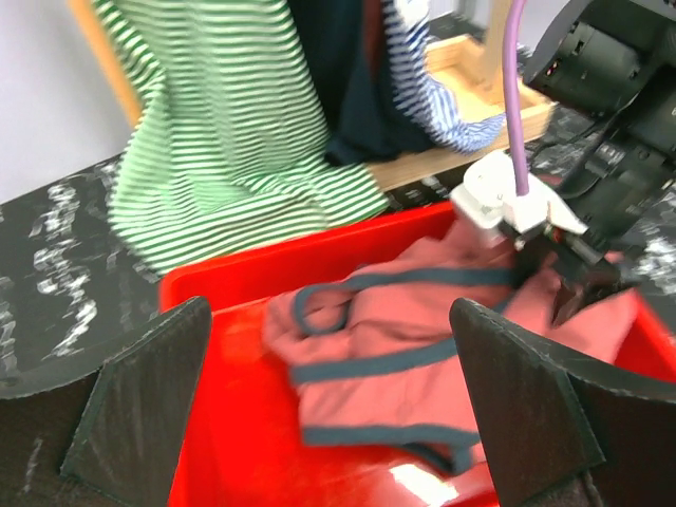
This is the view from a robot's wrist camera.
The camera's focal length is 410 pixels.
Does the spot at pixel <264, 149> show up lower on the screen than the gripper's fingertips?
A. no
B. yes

A.

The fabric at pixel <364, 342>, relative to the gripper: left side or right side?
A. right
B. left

A.

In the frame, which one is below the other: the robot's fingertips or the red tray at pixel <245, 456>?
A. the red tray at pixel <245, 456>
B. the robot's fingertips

A.

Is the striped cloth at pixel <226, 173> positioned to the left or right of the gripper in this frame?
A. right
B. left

B.

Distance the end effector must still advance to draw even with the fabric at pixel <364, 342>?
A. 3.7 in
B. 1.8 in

A.

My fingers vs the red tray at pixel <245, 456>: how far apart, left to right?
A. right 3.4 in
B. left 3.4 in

B.

